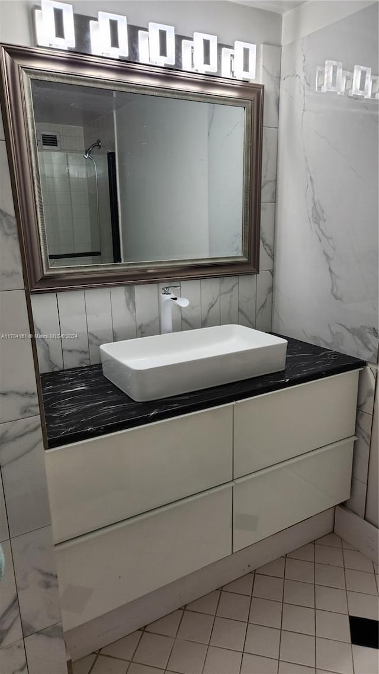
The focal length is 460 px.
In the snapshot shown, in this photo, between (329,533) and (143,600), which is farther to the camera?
(329,533)

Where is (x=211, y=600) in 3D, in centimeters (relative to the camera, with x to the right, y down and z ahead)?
(8, 101, 175)

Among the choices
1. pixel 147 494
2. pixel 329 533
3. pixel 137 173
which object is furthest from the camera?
pixel 329 533

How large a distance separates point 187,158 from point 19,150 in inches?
27.0

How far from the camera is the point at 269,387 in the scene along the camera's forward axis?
5.20 feet

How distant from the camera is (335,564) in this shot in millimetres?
1922

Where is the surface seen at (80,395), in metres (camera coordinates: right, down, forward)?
(-0.36, 0.19, 1.51)

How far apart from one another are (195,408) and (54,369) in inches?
24.7

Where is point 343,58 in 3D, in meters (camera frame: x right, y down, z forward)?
(0.57, -1.03, 1.70)

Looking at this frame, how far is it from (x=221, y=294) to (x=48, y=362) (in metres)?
0.82

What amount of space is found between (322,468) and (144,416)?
902 mm

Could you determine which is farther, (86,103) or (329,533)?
(329,533)

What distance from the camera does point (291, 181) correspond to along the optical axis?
79.7 inches

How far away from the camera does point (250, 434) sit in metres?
1.60

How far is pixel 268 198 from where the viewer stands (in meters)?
2.11

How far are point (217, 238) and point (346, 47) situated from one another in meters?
0.85

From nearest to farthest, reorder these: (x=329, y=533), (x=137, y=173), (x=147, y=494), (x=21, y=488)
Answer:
(x=21, y=488), (x=147, y=494), (x=137, y=173), (x=329, y=533)

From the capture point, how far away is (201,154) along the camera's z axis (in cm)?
192

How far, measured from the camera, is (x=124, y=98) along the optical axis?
1674mm

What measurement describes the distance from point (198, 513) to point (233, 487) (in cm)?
15

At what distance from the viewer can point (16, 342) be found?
3.60 ft

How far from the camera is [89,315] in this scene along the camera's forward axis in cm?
178
